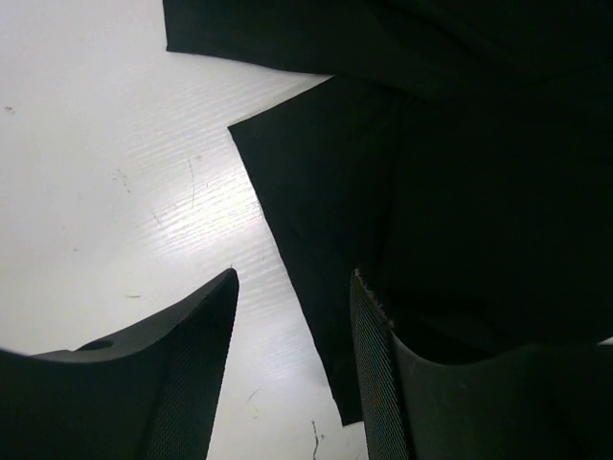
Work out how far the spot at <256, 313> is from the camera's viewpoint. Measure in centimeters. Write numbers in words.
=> thirty centimetres
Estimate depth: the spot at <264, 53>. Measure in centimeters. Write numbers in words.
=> twenty-seven centimetres
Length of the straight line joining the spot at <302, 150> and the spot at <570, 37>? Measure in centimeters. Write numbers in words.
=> nineteen centimetres
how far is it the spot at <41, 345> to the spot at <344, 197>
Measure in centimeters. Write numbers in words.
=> twenty-eight centimetres
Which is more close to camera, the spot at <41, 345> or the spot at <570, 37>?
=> the spot at <570, 37>
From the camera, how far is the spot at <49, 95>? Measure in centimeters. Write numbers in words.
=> twenty-eight centimetres
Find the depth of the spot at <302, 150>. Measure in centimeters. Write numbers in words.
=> twenty-eight centimetres
